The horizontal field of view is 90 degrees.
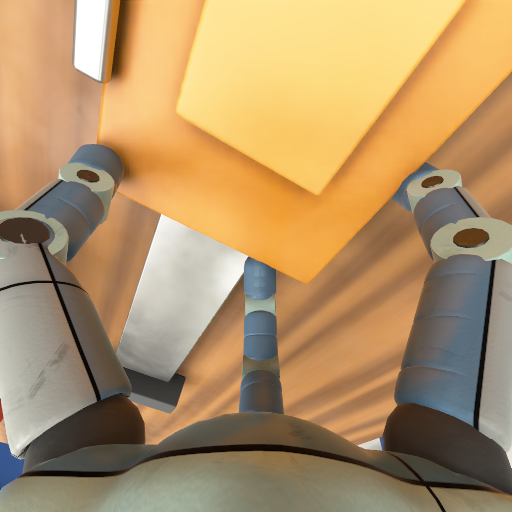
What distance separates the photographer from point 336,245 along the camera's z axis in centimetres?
12.5

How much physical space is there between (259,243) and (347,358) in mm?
181

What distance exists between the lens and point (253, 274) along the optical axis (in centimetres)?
13.6

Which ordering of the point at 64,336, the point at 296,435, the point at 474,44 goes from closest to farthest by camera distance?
the point at 296,435
the point at 64,336
the point at 474,44

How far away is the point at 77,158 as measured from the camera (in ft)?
0.306

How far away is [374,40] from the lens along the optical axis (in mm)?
69

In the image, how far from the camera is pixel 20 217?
0.211 feet

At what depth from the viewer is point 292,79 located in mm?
76

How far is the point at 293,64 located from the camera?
0.074 metres

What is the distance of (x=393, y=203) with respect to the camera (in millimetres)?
149

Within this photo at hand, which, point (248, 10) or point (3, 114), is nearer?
point (248, 10)

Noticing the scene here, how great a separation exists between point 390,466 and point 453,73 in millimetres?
107

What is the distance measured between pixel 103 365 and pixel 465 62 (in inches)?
5.06

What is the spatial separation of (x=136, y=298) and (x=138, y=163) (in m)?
0.131

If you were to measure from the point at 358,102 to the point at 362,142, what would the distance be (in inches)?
0.79

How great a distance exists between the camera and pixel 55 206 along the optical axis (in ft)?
0.236

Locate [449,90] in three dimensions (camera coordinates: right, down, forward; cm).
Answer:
(6.3, -5.4, 8.3)

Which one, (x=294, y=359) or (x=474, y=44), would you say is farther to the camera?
(x=294, y=359)

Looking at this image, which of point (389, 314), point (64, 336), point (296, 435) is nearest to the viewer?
point (296, 435)

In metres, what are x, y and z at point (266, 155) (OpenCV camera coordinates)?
(0.004, -0.036, 0.091)

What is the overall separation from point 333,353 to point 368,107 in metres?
0.221

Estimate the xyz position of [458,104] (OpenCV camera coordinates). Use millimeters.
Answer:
(68, -51, 85)

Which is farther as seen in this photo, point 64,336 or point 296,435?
point 64,336
